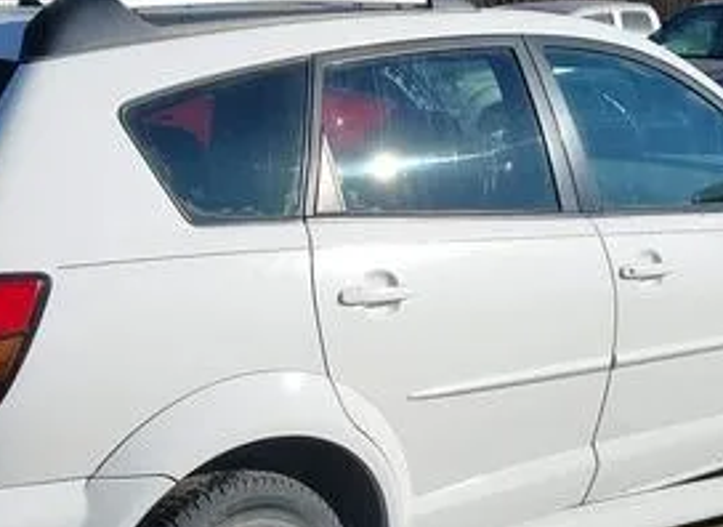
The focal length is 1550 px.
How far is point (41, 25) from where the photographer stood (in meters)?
3.54

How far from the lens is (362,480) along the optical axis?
3800 millimetres

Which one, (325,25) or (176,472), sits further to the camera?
(325,25)

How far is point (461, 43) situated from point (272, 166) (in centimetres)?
80

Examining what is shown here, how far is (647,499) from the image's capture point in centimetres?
456

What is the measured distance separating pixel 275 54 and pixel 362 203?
42 centimetres

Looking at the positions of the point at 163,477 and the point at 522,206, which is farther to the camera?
the point at 522,206

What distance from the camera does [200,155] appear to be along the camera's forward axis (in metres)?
3.60

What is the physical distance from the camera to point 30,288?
10.5ft

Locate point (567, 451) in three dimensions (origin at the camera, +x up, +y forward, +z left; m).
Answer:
(-0.52, 4.28, -0.57)

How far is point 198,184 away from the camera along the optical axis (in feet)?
11.7

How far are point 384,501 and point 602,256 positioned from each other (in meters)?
0.97

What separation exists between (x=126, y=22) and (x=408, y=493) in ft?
4.38

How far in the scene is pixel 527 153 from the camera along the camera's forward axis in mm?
4265

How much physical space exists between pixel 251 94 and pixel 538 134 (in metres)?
0.94

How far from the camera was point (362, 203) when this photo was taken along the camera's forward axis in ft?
12.6

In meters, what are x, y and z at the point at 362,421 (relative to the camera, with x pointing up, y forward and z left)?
(-0.38, 3.70, 0.00)

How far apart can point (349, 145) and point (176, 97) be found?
0.48 m

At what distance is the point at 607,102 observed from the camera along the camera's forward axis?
15.0ft

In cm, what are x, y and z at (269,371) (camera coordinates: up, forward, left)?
(-25, 353, 21)
